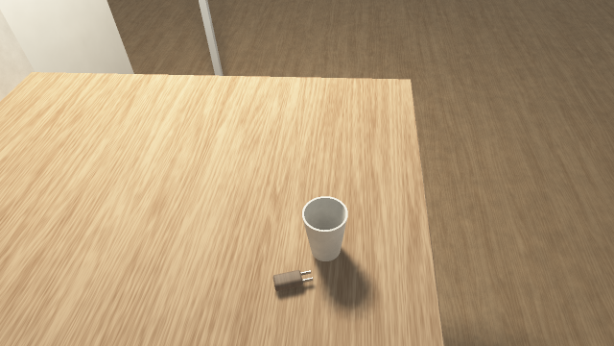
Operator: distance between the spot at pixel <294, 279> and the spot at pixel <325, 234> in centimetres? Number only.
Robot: 8.9
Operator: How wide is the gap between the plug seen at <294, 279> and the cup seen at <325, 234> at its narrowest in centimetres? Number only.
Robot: 2.8
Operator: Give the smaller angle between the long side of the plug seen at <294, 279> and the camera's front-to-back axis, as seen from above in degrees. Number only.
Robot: 80
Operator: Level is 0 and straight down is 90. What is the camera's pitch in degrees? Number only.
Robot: 44
